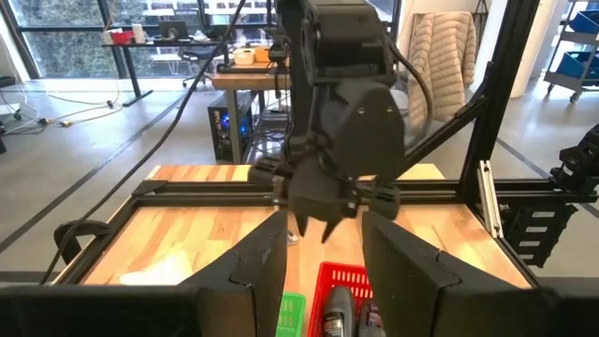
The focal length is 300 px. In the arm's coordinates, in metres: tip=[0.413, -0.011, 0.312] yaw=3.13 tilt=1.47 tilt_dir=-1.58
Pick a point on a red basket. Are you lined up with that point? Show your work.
Red basket: pixel (338, 274)
Spot straight below the gripper: below the picture
Error right in the picture ~ 0.035 m
Error up in the picture ~ 0.245 m
Picture right, in the arm's axes = (cos(yaw), sin(yaw)) = (cos(3.13), sin(3.13)) = (-1.000, 0.012)
Picture up, in the arm's axes = (-sin(yaw), cos(yaw)) = (-0.012, -1.000)
Move = error right * picture right + error up * picture up = 0.035 * (-1.000, 0.012) + 0.245 * (-0.012, -1.000) = (-0.038, -0.245) m
Target = tip + move = (0.413, -0.011) + (-0.038, -0.245) = (0.375, -0.256) m
Length of the move = sqrt((-0.038)**2 + (-0.245)**2) = 0.248 m
Lined up (within 0.02 m)? 0.248 >= 0.02, so no
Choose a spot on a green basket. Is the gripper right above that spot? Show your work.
Green basket: pixel (290, 323)
Spot straight below the gripper: below the picture
Error right in the picture ~ -0.032 m
Error up in the picture ~ 0.164 m
Picture right, in the arm's axes = (cos(yaw), sin(yaw)) = (cos(3.13), sin(3.13)) = (-1.000, 0.012)
Picture up, in the arm's axes = (-sin(yaw), cos(yaw)) = (-0.012, -1.000)
Move = error right * picture right + error up * picture up = -0.032 * (-1.000, 0.012) + 0.164 * (-0.012, -1.000) = (0.030, -0.164) m
Target = tip + move = (0.413, -0.011) + (0.030, -0.164) = (0.443, -0.175) m
Length of the move = sqrt(0.030**2 + (-0.164)**2) = 0.167 m
Lined up (within 0.02 m)? 0.167 >= 0.02, so no
